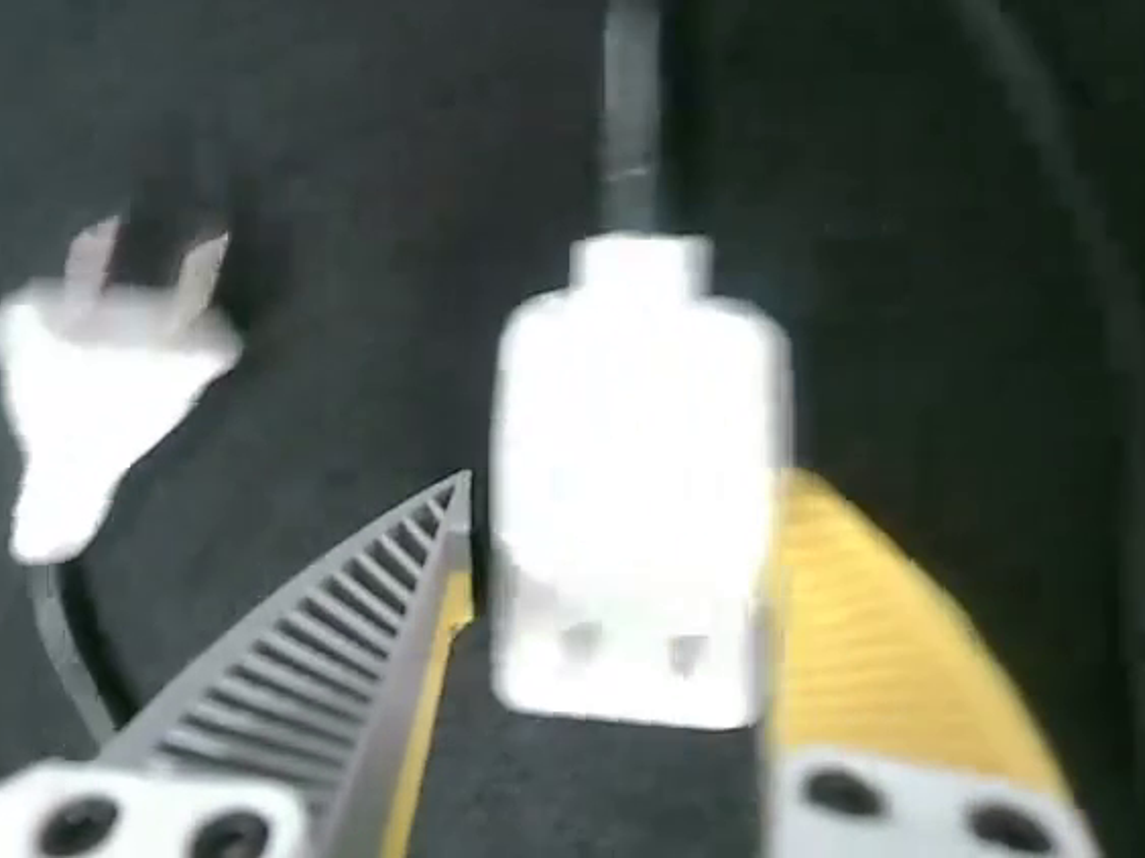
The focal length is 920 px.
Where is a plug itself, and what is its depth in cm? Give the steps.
Position in the image: (108, 364)
Opposite edges: (4, 399), (221, 375)
Size in pixels = sqrt((221 - 4)^2 + (399 - 375)^2) = 218 px
Real size ≈ 2.7 cm
Depth = focal length * real size / size in pixels = 920 * 2.7 / 218 = 11.4 cm
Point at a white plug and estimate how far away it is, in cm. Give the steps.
Position in the image: (641, 391)
Opposite edges: (617, 718), (657, 236)
Size in pixels = sqrt((657 - 617)^2 + (718 - 236)^2) = 484 px
Real size ≈ 5.5 cm
Depth = focal length * real size / size in pixels = 920 * 5.5 / 484 = 10.5 cm
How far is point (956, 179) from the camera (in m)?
0.11
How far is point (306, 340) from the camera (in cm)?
12.5
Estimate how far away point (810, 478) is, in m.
0.12
